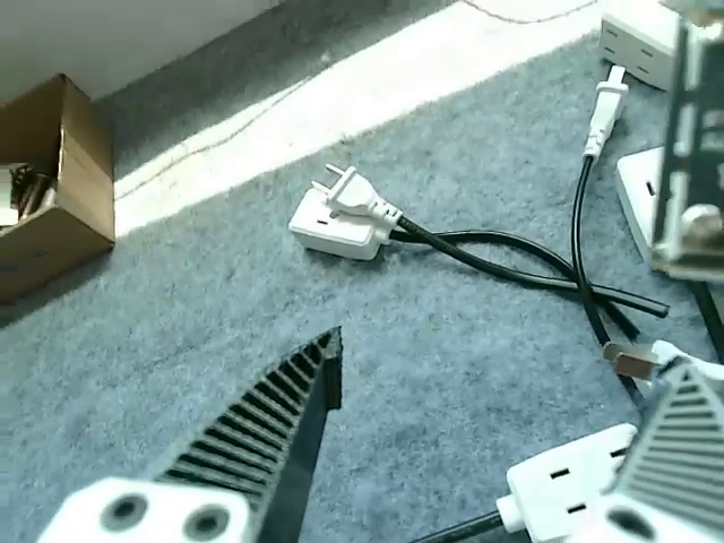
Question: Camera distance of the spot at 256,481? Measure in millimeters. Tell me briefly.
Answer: The distance between the lens and the spot at 256,481 is 84 millimeters.

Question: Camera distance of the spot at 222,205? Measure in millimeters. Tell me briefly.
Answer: The distance between the lens and the spot at 222,205 is 347 millimeters.

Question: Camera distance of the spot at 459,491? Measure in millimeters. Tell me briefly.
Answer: The distance between the lens and the spot at 459,491 is 206 millimeters.

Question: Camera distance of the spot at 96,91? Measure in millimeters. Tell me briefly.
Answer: The distance between the lens and the spot at 96,91 is 453 millimeters.

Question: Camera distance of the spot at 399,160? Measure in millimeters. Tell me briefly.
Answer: The distance between the lens and the spot at 399,160 is 302 millimeters.

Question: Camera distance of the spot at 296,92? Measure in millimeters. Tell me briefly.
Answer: The distance between the lens and the spot at 296,92 is 372 millimeters.

